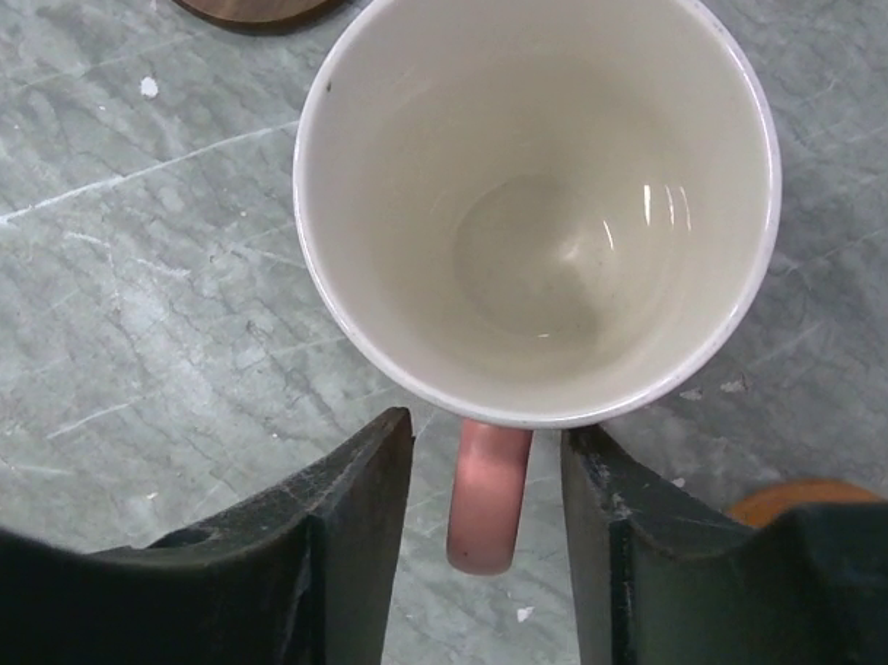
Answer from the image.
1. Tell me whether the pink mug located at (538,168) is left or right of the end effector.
Right.
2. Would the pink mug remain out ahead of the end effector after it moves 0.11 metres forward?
No.
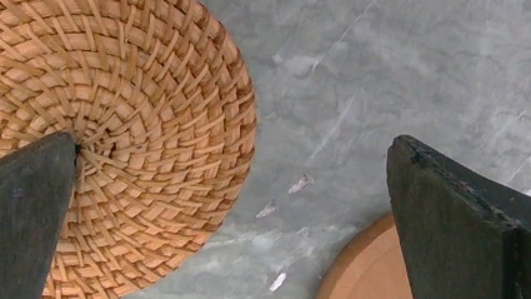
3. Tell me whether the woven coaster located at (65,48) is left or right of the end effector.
Left.
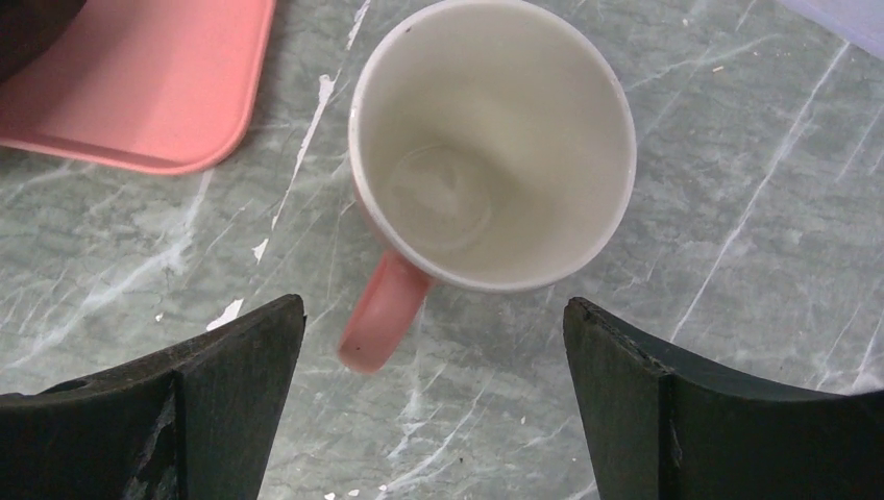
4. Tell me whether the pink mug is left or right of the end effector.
Right.
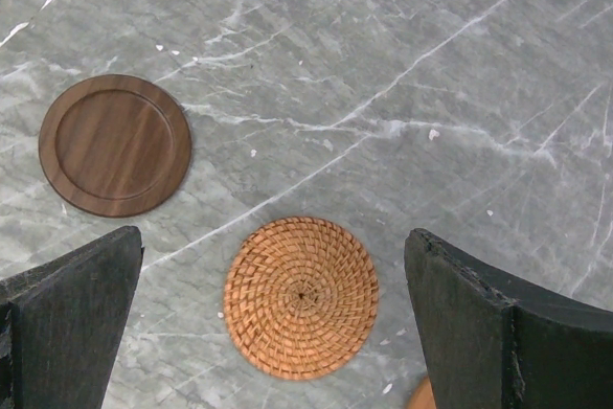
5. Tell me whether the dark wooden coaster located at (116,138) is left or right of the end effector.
Left.
